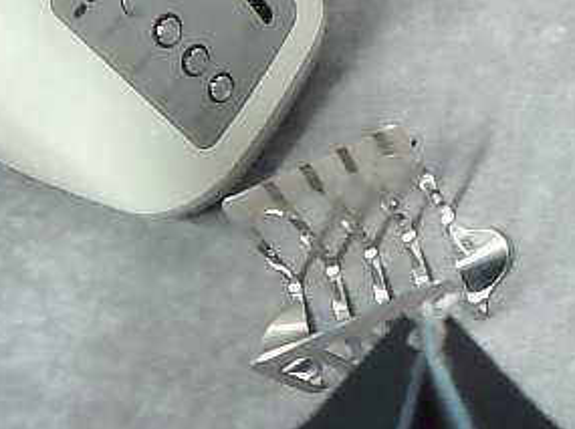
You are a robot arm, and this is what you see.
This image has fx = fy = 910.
Measure the surface at <333, 335> to the button at <168, 31>, straight line. Answer in m. Reply in plain English.
About 0.140 meters, straight-line.
what is distance of the button at <168, 31> to the camera
Answer in m. Reply in plain English.
Its depth is about 0.373 meters.
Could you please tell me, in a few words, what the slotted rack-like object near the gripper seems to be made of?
Shiny metal
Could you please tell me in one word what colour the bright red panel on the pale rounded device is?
Grey
Taking depth into account, what's the distance between the surface at <428, 337> and the rack at <376, 250>? Answer in m. Reply in plain English.
Looks like 0.289 meters.
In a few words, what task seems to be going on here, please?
Gripping a small rack-like object
Tell me the distance from the viewpoint to the rack at <376, 250>. Answer in m. Reply in plain English.
0.407 meters.
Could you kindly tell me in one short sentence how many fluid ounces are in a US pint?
There are 16 US fluid ounces in a US pint.
